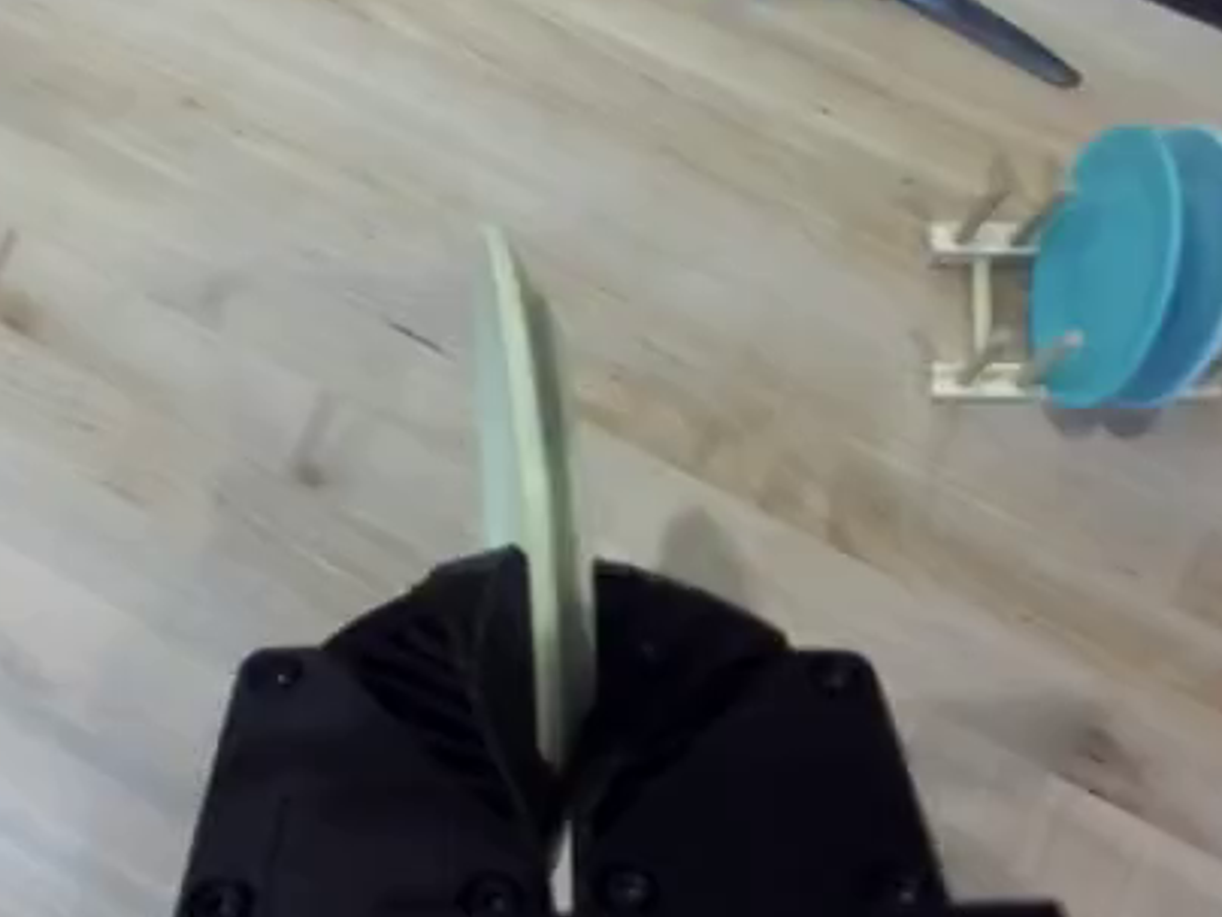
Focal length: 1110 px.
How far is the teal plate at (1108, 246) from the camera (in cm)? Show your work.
Real span ≈ 11.0 cm
Opposite edges: (1081, 406), (1131, 129)
Span in pixels = sqrt((1131 - 1081)^2 + (406 - 129)^2) = 281 px
Distance from the camera = focal length * real span / span in pixels = 1110 * 11.0 / 281 = 43.5 cm
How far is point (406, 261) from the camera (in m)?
0.546
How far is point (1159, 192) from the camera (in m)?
0.411
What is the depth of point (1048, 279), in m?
0.495
